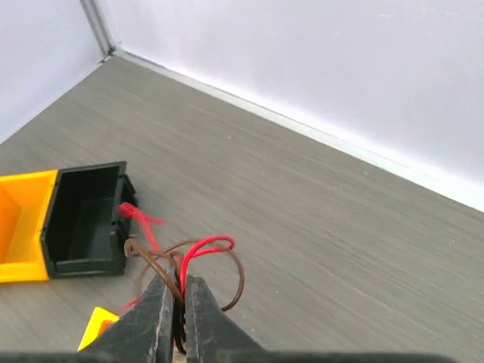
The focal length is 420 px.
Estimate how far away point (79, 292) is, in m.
0.65
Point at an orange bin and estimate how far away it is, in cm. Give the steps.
Position in the image: (6, 251)
Opposite edges: (6, 282), (15, 174)
Apparent span = sqrt((15 - 6)**2 + (282 - 174)**2) = 108 px
Physical span ~ 18.6 cm
Distance = focal length * physical span / apparent span = 420 * 18.6 / 108 = 72.3 cm
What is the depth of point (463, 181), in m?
0.60
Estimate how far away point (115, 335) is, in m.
0.09
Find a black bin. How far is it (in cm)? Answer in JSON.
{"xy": [84, 238], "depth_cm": 70.7}
